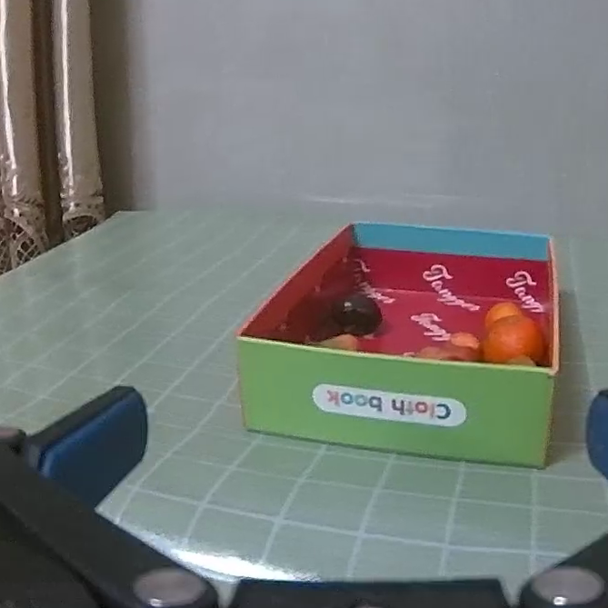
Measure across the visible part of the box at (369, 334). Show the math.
Physical size ≈ 18.4 cm
Opposite edges: (247, 323), (558, 352)
Size in the image = √((558 − 247)² + (352 − 323)²) = 312 px
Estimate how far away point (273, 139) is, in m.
0.807
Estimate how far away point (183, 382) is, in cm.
40.8
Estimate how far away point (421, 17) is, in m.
0.731
